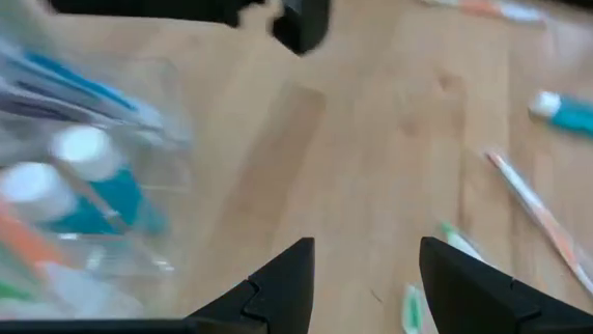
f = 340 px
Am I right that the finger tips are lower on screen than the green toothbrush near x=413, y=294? No.
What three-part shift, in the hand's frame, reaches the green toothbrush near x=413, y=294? Right by 4.8 cm, down by 10.2 cm and forward by 11.0 cm.
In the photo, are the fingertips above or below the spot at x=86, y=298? Above.
